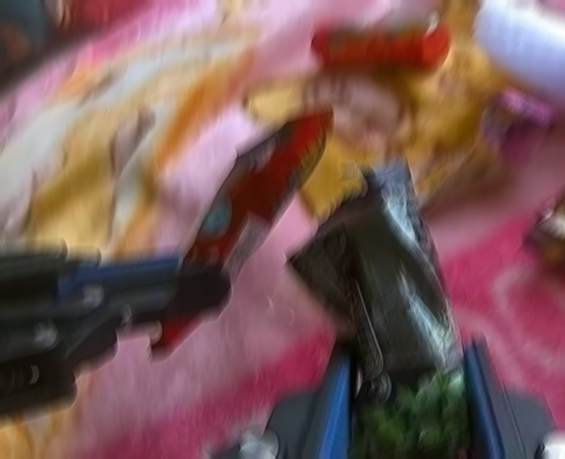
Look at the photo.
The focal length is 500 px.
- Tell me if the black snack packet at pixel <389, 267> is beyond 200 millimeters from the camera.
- no
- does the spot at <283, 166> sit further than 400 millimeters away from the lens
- no
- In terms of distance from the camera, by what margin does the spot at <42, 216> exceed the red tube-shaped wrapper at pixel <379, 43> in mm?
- 86 millimeters
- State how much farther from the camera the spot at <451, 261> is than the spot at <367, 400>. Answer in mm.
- 77 millimeters
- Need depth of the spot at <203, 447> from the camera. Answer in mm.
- 178 millimeters
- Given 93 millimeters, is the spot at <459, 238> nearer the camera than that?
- no
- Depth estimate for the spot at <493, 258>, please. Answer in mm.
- 172 millimeters
